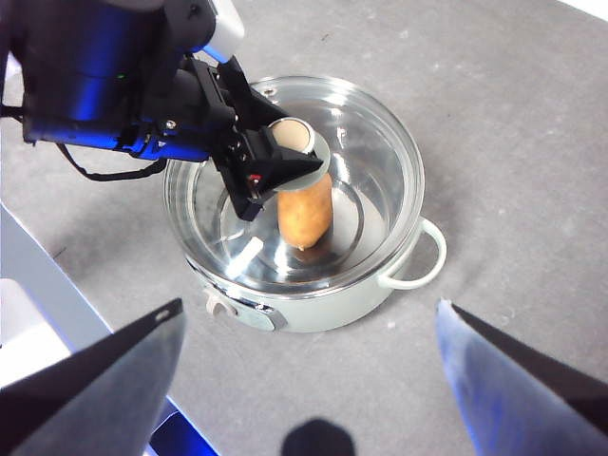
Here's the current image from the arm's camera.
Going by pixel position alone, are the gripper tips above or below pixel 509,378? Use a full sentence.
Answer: The gripper tips appear above pixel 509,378 in the image.
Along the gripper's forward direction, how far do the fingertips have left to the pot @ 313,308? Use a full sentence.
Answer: The remaining forward travel before the fingers are even with the pot @ 313,308 is 21.0 cm.
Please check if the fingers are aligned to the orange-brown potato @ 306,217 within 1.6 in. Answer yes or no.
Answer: no
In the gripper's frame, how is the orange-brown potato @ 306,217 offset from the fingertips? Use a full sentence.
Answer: It's 0.4 cm to the left, 7.3 cm down and 28.5 cm forward in the gripper's frame.
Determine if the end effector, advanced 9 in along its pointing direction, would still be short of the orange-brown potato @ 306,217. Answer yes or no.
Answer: yes
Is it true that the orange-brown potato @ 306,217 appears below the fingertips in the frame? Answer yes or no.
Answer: No.
